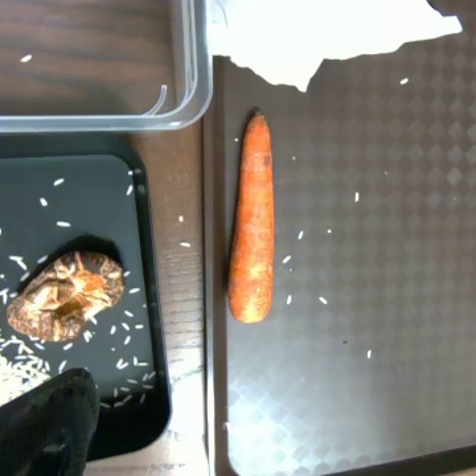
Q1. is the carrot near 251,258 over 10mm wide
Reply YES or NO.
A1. YES.

